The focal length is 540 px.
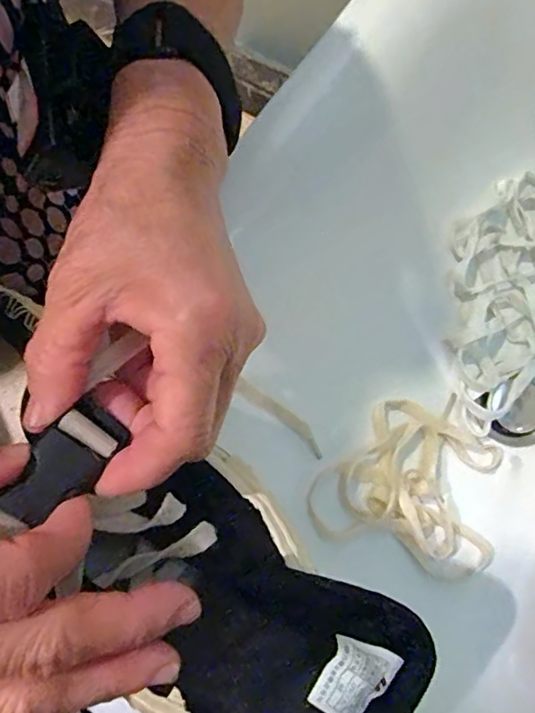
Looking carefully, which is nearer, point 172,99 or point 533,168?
point 172,99

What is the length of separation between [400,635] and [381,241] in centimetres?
25.4

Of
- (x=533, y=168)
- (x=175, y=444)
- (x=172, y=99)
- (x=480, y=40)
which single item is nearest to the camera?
(x=175, y=444)

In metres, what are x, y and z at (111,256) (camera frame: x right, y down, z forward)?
(-0.050, -0.032, 0.174)

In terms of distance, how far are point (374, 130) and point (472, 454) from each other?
22.5 centimetres

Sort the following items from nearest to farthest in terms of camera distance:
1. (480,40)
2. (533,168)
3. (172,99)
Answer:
(172,99) < (480,40) < (533,168)

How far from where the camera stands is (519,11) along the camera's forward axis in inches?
13.21

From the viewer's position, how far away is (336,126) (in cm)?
35.8

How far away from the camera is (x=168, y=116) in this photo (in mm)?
192

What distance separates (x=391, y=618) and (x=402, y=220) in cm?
25.5

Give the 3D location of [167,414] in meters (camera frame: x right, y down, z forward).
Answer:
(-0.031, 0.018, 0.167)

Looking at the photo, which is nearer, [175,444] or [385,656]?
[175,444]

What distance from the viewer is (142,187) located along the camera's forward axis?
7.08 inches

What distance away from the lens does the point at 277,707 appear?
0.19 m

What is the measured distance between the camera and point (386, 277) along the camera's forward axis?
0.39 meters

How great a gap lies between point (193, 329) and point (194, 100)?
94 mm

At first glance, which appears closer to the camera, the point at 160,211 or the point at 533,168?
the point at 160,211

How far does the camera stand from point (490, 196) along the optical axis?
39.7 cm

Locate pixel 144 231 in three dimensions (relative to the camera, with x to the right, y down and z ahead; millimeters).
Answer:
(-39, -40, 173)

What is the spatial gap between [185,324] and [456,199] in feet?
0.94

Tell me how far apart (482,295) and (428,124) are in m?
0.13

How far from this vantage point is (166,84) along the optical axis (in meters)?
0.20

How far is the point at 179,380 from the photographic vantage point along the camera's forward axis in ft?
0.54
